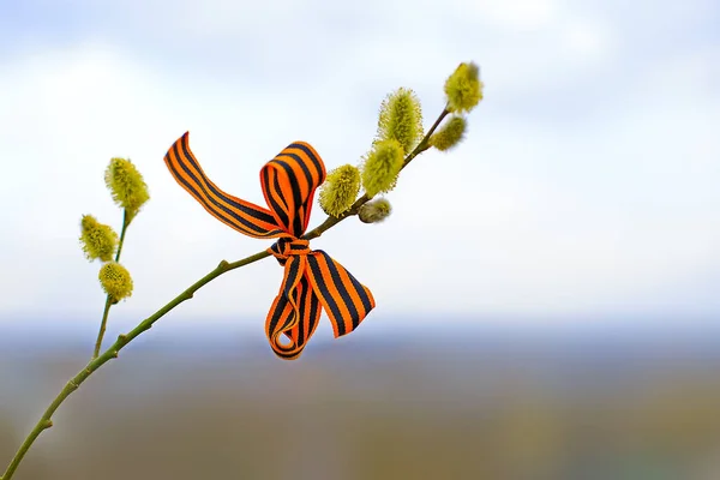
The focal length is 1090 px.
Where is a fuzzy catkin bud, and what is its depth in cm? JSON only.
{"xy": [401, 119], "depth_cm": 44.6}
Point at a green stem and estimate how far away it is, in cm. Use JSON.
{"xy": [108, 298], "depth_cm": 45.6}
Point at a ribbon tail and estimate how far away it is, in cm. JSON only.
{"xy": [216, 196], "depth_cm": 47.2}
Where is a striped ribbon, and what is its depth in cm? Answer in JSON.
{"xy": [289, 247], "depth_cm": 45.7}
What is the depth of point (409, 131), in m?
0.447
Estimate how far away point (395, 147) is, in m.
0.434
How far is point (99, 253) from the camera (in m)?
0.460
